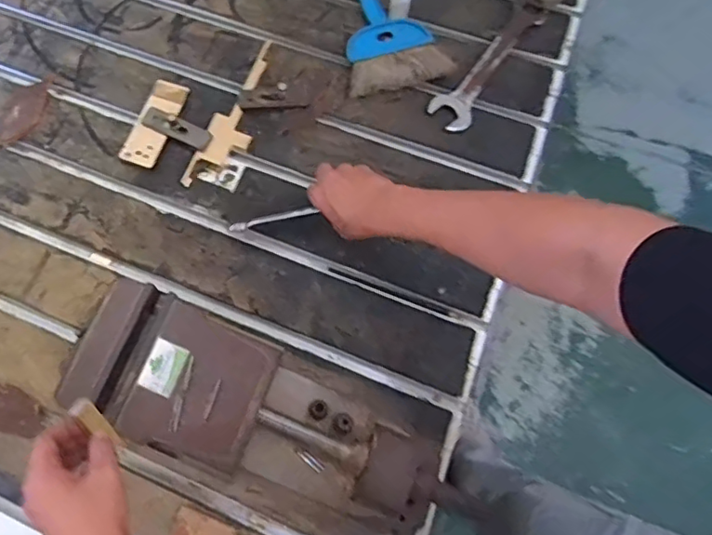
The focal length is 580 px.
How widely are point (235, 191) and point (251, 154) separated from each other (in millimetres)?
55

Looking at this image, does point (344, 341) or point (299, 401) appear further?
point (344, 341)

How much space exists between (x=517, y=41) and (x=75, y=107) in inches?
25.01

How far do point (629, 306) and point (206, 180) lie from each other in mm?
522

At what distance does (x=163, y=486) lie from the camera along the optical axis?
2.068ft

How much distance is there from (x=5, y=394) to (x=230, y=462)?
0.293m

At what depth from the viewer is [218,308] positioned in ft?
2.291

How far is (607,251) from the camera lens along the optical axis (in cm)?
43.0

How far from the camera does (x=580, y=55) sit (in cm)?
181.8

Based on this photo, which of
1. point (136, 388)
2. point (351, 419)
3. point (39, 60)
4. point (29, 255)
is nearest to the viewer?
point (136, 388)

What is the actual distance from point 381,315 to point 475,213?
0.255 m

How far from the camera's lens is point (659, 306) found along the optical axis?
1.282 feet

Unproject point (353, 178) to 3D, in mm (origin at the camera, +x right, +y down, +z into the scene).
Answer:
(-6, -99, 636)

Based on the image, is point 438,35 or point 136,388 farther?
point 438,35

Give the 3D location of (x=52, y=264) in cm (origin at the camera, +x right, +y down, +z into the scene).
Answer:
(-38.7, -0.3, 68.2)

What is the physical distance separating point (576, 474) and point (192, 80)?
4.043ft

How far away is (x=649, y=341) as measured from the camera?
0.398 meters

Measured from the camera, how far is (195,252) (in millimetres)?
714

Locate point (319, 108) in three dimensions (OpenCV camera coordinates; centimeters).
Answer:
(-5.5, -22.4, 80.0)

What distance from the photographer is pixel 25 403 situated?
0.626 metres

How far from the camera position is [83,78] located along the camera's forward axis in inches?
30.00

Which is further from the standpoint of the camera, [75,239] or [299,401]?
[75,239]

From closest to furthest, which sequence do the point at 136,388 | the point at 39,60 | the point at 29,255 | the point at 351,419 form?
the point at 136,388 → the point at 351,419 → the point at 29,255 → the point at 39,60
